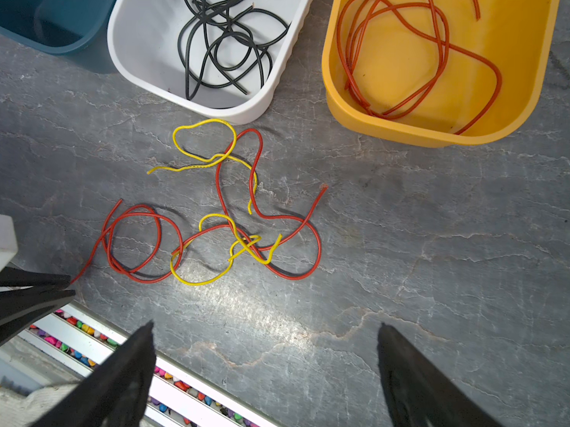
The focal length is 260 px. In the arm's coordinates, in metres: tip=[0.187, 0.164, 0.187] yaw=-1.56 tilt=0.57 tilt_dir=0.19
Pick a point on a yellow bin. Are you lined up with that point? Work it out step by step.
Yellow bin: at (508, 37)
Going straight down, the gripper lands at: (282, 261)
Gap right in the picture ≈ 0.204 m
Gap up in the picture ≈ 0.191 m
Picture right, in the arm's axes = (cos(yaw), sin(yaw)) = (cos(-1.56), sin(-1.56)) = (0.011, -1.000)
Picture up, in the arm's axes = (-sin(yaw), cos(yaw)) = (1.000, 0.011)
Move = gap right * picture right + gap up * picture up = 0.204 * (0.011, -1.000) + 0.191 * (1.000, 0.011) = (0.193, -0.202) m
New position = tip + move = (0.187, 0.164) + (0.193, -0.202) = (0.380, -0.038) m
Distance to move = sqrt(0.193^2 + (-0.202)^2) = 0.279 m
Lined up (within 0.02 m)? 0.279 >= 0.02, so no
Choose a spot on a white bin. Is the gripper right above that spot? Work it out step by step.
White bin: at (149, 17)
Going straight down, the gripper lands at: (282, 261)
Gap right in the picture ≈ -0.134 m
Gap up in the picture ≈ 0.236 m
Picture right, in the arm's axes = (cos(yaw), sin(yaw)) = (cos(-1.56), sin(-1.56)) = (0.011, -1.000)
Picture up, in the arm's axes = (-sin(yaw), cos(yaw)) = (1.000, 0.011)
Move = gap right * picture right + gap up * picture up = -0.134 * (0.011, -1.000) + 0.236 * (1.000, 0.011) = (0.235, 0.137) m
New position = tip + move = (0.187, 0.164) + (0.235, 0.137) = (0.422, 0.301) m
Distance to move = sqrt(0.235^2 + 0.137^2) = 0.272 m
Lined up (within 0.02 m)? 0.272 >= 0.02, so no
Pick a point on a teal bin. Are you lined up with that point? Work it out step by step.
Teal bin: at (46, 8)
Going straight down, the gripper lands at: (282, 261)
Gap right in the picture ≈ -0.285 m
Gap up in the picture ≈ 0.281 m
Picture right, in the arm's axes = (cos(yaw), sin(yaw)) = (cos(-1.56), sin(-1.56)) = (0.011, -1.000)
Picture up, in the arm's axes = (-sin(yaw), cos(yaw)) = (1.000, 0.011)
Move = gap right * picture right + gap up * picture up = -0.285 * (0.011, -1.000) + 0.281 * (1.000, 0.011) = (0.278, 0.288) m
New position = tip + move = (0.187, 0.164) + (0.278, 0.288) = (0.465, 0.452) m
Distance to move = sqrt(0.278^2 + 0.288^2) = 0.400 m
Lined up (within 0.02 m)? 0.400 >= 0.02, so no
